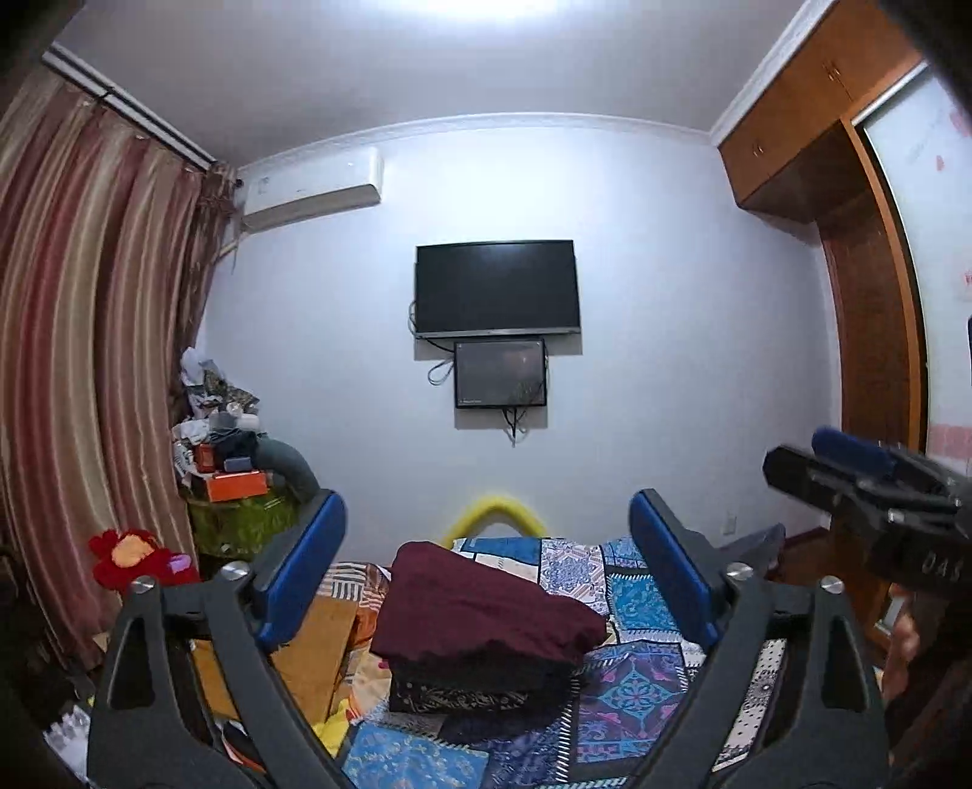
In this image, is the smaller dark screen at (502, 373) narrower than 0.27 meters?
No.

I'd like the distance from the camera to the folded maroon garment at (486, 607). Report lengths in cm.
The folded maroon garment at (486, 607) sits about 47 centimeters away.

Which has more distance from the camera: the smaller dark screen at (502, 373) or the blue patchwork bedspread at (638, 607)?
I think the smaller dark screen.

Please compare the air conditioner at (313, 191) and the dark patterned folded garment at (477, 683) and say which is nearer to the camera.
Should be the dark patterned folded garment.

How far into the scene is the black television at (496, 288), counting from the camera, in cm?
160 centimeters or so.

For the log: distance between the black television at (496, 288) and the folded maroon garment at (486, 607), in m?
Estimated: 1.36 meters.

